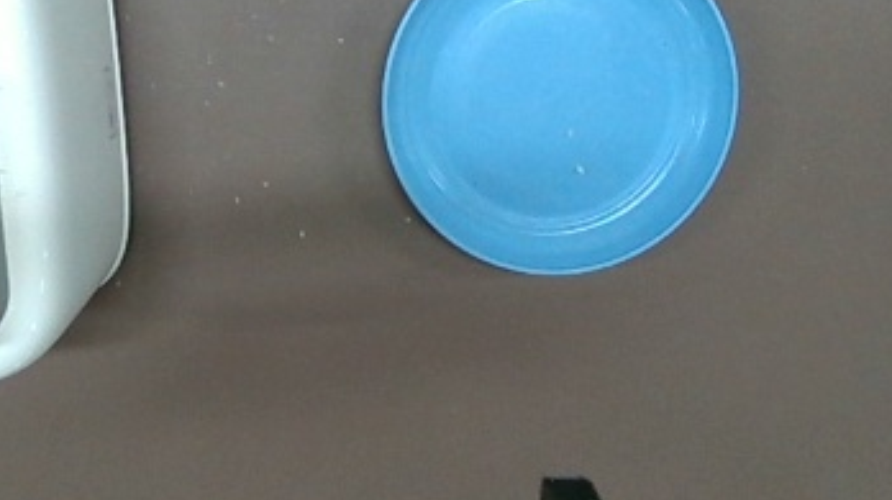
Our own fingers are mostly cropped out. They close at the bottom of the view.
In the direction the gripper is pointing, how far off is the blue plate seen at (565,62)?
About 0.405 metres along the axis.

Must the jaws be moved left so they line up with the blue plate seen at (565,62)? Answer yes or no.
No

